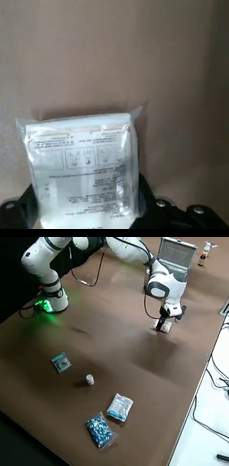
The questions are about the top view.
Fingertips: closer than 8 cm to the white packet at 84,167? yes
